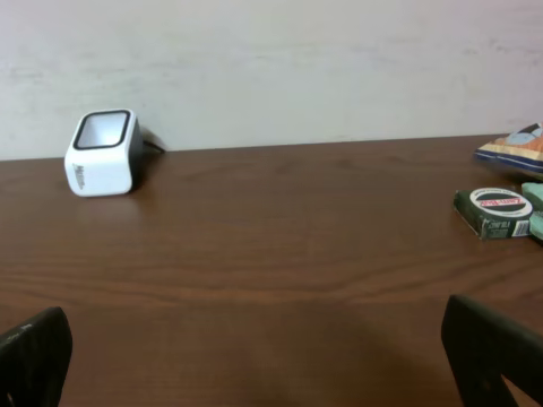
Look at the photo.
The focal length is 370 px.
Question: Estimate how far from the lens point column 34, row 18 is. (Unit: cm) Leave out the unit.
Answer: 51.4

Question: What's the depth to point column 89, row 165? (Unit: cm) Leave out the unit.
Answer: 47.1

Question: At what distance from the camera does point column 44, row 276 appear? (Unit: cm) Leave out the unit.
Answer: 36.3

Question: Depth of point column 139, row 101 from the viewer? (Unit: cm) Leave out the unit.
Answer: 57.9

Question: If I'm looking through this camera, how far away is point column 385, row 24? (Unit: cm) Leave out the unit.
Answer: 52.7

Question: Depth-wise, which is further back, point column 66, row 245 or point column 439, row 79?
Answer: point column 439, row 79

